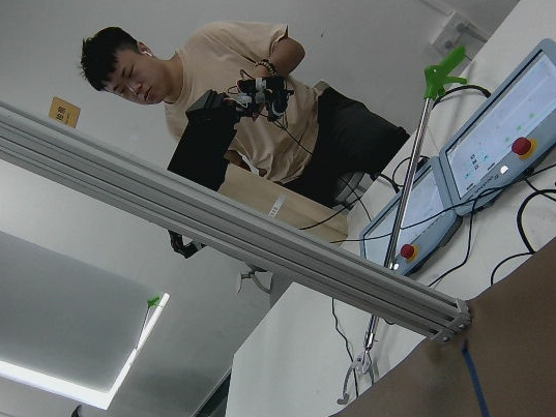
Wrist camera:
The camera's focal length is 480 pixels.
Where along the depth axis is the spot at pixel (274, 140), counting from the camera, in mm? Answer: Approximately 1660 mm.
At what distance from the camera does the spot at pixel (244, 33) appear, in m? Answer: I'd estimate 1.568 m.
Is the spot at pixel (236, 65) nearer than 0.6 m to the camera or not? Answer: No.
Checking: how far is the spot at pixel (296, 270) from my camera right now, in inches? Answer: Its depth is about 23.9 in.
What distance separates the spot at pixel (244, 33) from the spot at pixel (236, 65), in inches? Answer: Close to 4.2 in.
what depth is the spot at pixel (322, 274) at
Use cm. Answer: Estimated at 60.9 cm.
